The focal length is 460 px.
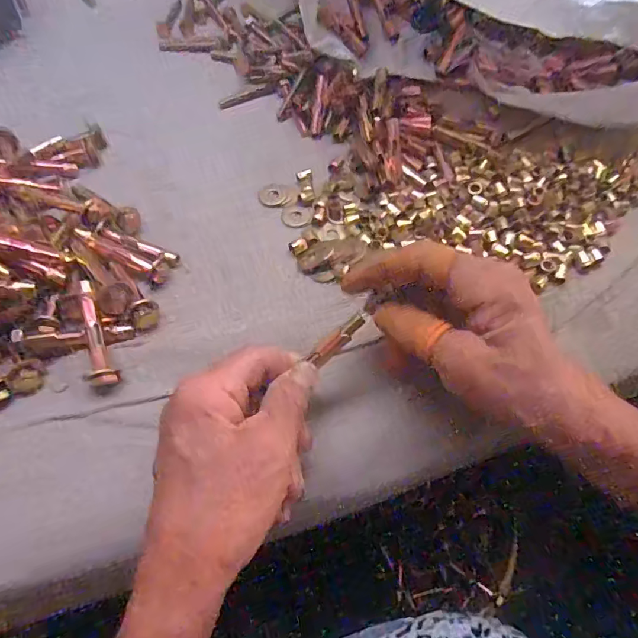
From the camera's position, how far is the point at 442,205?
333mm

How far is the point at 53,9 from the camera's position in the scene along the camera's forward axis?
45.6 cm

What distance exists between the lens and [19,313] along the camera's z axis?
10.32 inches

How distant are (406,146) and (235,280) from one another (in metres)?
0.172

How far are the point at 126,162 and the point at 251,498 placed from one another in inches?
11.55

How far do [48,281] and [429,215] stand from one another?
250 millimetres

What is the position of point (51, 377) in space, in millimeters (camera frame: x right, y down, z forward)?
(-156, 34, 266)

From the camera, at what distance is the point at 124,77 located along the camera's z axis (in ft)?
1.336

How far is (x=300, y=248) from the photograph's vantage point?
31.7cm

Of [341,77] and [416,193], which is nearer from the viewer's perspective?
[416,193]

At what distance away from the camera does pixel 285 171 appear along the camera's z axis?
36.0cm

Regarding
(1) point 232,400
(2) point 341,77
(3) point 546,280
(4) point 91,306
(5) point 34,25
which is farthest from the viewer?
(5) point 34,25

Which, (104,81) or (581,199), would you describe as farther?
(104,81)

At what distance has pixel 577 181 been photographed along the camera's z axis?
32.7cm

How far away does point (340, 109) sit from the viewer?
1.234 ft

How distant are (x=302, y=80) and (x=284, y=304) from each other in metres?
0.208

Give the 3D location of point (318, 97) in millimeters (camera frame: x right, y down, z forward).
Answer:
(0, -180, 371)

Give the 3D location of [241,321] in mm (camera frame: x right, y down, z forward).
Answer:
(-49, 1, 289)

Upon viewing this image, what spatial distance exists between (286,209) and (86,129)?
17.5 cm

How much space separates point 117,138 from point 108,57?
4.36 inches

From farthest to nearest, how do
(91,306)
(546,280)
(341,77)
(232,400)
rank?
(341,77), (546,280), (91,306), (232,400)

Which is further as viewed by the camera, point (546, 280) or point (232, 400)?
point (546, 280)

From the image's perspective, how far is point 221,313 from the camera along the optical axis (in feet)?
0.958
